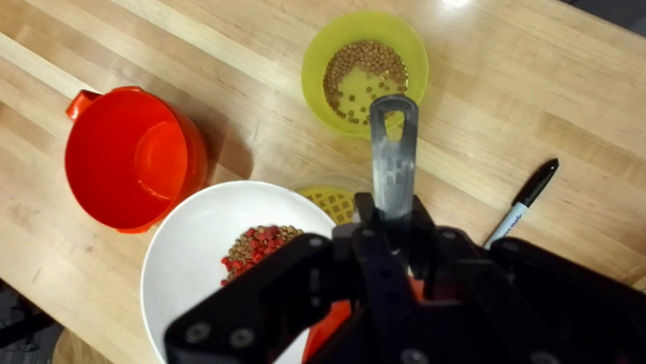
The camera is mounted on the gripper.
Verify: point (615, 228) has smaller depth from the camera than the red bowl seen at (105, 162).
yes

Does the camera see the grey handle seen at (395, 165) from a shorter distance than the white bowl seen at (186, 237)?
yes

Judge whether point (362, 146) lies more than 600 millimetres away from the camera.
no

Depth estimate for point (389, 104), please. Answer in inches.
5.9

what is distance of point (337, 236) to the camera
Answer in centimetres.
13.7

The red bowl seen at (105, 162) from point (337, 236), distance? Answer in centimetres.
36.6

